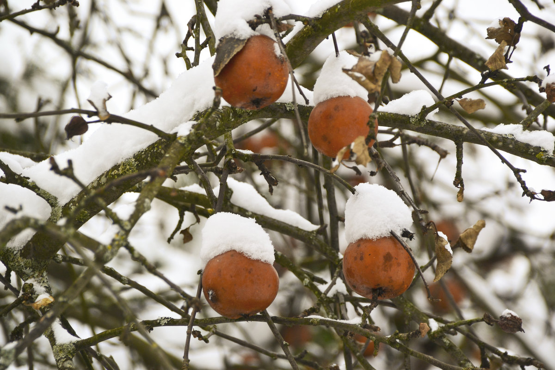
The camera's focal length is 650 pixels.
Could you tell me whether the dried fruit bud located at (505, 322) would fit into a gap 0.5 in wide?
no
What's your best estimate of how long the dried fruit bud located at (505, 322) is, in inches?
Somewhere around 1.6 in.
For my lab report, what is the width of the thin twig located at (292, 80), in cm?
0.4 cm, roughly.
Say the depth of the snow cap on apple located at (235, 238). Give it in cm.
The snow cap on apple located at (235, 238) sits about 63.2 cm away.
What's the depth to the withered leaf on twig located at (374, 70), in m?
The withered leaf on twig located at (374, 70) sits about 0.535 m away.
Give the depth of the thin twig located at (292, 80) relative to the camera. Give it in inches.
About 21.5 in from the camera.
